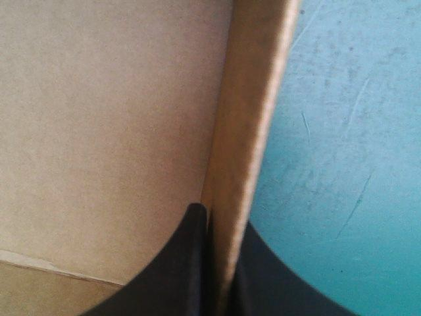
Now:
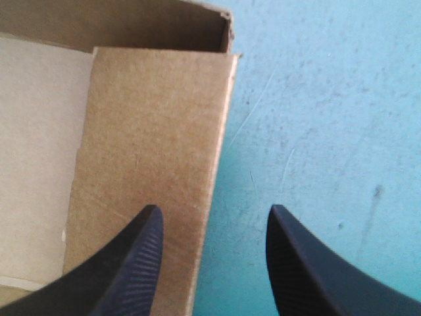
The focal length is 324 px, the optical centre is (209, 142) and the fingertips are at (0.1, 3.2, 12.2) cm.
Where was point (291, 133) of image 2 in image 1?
[365, 57]
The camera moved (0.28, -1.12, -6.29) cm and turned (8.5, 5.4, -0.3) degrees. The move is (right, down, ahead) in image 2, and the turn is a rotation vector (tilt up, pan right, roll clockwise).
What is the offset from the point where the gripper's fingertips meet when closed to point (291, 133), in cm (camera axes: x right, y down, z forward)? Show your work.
In image 1: (365, 57)
Lens distortion: small
With the camera's turn undone = (365, 57) rotated by (-8.5, -5.4, 0.3) degrees = (326, 110)
Shift in x = 326 - 291 = 35 px
Pixels from centre = 326 - 209 = 117 px
Depth = (focal length * move right - pixels from centre * move ahead) / shift = (324 * 0.28 - 117 * (-6.29)) / 35 = (90.72 - (-735.93)) / 35 = 826.65 / 35 = 23.6 cm
Right of the camera = (x - centre x) * depth / focal length = (291 - 209) * 23.6 / 324 = 6.0 cm
Down from the camera = (y - centre y) * depth / focal length = (133 - 142) * 23.6 / 324 = -0.7 cm
Offset = (right, down, depth) - fingertips = (6.0, -0.7, 23.6) - (0.1, 3.2, 12.2) = (5.9, -3.9, 11.4) cm
Is that point where the fingertips would close? no
